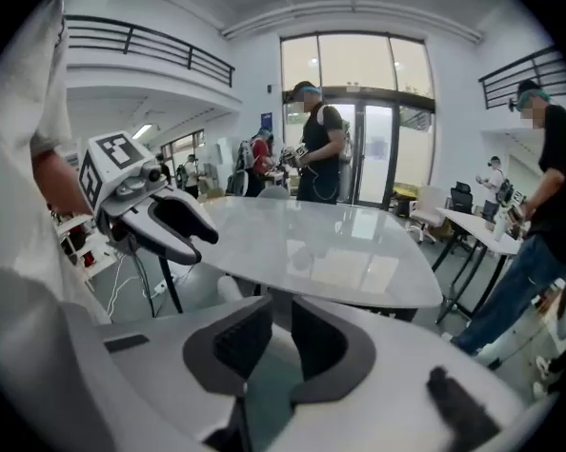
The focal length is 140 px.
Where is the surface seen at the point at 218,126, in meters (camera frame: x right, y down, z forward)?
(-1.773, -2.786, 3.322)

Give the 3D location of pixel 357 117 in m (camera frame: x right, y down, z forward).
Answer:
(1.665, -2.407, 2.544)

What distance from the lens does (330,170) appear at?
42.89 inches

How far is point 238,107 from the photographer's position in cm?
296.0

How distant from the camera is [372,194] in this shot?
10.160 feet

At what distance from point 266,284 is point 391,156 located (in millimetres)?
3716

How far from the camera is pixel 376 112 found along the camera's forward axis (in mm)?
2346

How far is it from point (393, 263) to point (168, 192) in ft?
1.749

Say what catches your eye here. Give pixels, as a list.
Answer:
- pale chair (229,286)

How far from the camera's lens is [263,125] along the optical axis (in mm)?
2969

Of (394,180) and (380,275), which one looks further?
(394,180)

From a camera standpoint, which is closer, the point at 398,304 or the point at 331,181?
the point at 398,304

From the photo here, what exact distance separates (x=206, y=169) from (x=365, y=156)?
13.464 ft

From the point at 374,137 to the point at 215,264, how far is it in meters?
3.763

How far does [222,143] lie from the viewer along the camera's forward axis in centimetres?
327.0

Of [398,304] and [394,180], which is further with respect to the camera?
[394,180]

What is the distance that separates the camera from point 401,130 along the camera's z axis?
2284 mm

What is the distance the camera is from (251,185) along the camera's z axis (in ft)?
7.611
